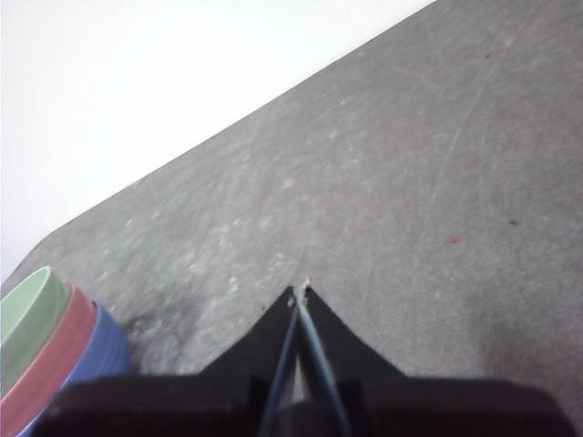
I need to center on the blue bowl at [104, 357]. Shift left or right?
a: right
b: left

b

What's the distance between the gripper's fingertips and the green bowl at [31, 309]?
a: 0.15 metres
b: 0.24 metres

b

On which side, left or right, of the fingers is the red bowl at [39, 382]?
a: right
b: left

b

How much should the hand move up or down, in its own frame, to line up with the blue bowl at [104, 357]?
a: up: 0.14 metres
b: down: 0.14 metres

b

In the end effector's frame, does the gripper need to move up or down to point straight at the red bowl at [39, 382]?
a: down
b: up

a

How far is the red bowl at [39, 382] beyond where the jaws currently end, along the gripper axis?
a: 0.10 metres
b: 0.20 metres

a

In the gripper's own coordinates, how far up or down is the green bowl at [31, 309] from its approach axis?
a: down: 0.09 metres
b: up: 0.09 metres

a

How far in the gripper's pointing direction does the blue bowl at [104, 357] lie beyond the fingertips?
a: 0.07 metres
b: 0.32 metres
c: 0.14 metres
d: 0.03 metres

c

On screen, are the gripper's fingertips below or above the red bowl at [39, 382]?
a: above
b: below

a

